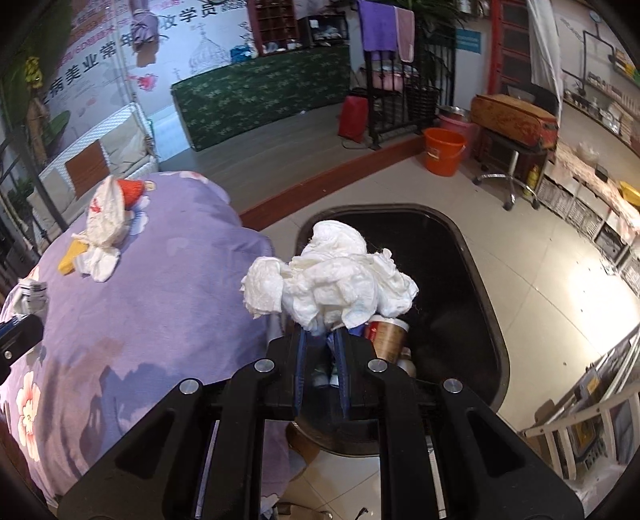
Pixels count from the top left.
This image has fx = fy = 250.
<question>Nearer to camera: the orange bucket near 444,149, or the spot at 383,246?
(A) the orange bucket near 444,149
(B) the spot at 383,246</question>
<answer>B</answer>
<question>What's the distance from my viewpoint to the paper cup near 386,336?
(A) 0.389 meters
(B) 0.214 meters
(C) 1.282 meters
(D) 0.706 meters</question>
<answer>A</answer>
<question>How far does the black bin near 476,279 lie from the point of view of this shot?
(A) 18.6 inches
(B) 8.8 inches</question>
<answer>B</answer>
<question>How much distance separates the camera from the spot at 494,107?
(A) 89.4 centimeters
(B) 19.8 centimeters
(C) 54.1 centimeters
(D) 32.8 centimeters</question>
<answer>A</answer>
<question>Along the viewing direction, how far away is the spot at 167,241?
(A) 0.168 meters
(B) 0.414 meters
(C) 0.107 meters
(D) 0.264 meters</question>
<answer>D</answer>
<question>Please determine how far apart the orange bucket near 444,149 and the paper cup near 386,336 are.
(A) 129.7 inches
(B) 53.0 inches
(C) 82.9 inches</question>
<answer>B</answer>
